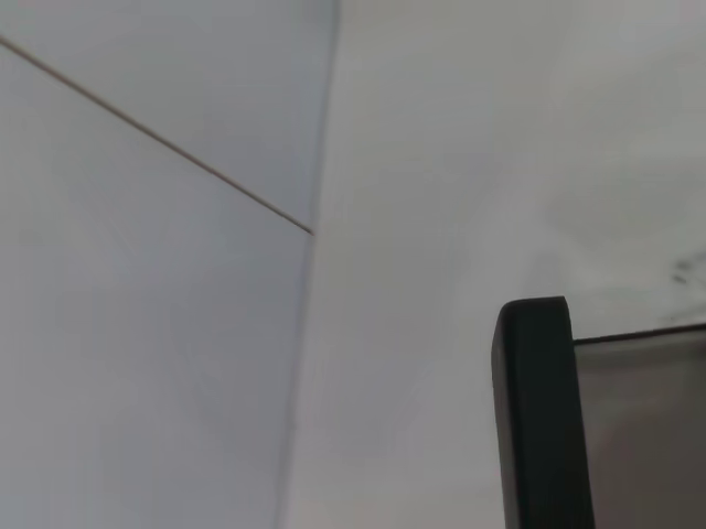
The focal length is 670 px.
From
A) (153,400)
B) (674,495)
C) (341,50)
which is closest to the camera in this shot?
(674,495)

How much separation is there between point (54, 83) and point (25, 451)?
186 mm

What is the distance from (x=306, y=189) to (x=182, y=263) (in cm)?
13.6

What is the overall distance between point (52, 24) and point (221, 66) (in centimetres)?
11.8

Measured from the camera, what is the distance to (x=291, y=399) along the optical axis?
45.1 centimetres

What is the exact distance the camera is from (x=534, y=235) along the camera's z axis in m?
0.39

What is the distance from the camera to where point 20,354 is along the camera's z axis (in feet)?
1.03

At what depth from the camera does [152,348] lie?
370mm

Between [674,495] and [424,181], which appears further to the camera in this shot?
[424,181]

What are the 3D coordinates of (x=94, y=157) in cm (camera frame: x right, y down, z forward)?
(-13.5, -6.0, 36.5)

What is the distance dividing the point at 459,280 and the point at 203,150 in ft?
0.59

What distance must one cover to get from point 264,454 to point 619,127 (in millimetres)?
286

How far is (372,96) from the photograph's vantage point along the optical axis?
0.52 metres

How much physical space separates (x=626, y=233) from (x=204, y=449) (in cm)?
25.9

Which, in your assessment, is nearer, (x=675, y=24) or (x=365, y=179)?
(x=675, y=24)

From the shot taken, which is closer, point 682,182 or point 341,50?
point 682,182

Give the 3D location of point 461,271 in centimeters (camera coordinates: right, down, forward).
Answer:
(7.0, 0.3, 40.8)

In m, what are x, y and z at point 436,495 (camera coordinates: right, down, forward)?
(0.049, 0.124, 0.368)

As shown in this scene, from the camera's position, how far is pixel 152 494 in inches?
13.93

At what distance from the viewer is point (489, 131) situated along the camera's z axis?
0.43 meters

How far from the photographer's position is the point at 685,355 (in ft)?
1.03

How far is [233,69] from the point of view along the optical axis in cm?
46.4

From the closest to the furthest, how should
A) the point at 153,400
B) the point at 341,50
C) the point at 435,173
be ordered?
the point at 153,400
the point at 435,173
the point at 341,50
